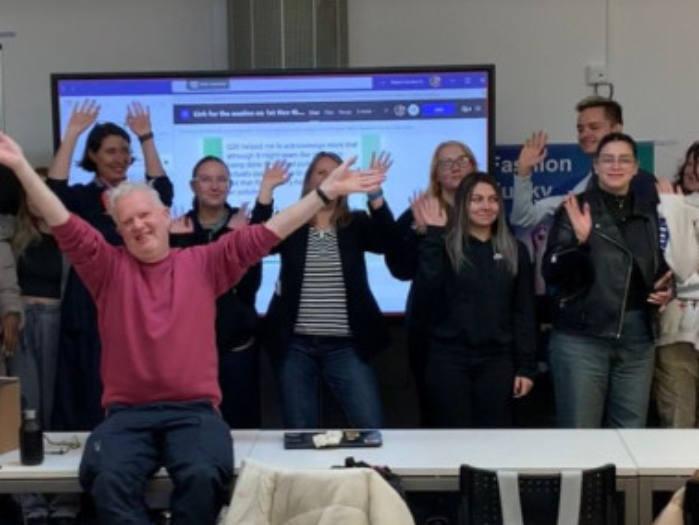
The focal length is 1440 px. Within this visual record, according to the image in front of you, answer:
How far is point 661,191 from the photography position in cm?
629

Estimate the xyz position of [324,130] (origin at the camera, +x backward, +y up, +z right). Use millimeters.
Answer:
(-7227, 662, -126)

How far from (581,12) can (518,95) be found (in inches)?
21.6

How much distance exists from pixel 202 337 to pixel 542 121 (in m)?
3.53

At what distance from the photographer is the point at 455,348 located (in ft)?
19.2

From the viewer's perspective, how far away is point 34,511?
6093 mm

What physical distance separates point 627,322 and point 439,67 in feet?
6.34

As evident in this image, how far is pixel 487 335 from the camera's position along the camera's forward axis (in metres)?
5.79

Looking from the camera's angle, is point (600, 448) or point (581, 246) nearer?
point (600, 448)

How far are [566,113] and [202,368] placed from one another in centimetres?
363

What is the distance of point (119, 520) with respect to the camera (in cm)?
441

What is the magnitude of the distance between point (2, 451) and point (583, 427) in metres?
2.31

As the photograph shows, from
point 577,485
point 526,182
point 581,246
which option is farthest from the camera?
point 526,182

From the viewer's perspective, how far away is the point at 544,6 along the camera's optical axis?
7.78 meters

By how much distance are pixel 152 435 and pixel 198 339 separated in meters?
0.37

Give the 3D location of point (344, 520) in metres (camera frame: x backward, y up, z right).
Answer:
(-3.93, -0.71, -0.01)

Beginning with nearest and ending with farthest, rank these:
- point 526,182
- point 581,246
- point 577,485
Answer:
point 577,485 < point 581,246 < point 526,182

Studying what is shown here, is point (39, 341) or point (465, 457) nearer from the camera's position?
point (465, 457)

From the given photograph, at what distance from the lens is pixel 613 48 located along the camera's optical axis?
7.78m

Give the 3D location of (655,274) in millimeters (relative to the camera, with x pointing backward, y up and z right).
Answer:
(-5824, -50, 1229)

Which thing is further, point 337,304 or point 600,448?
point 337,304

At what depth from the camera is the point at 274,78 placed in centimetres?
717

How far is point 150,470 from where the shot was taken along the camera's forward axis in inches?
178
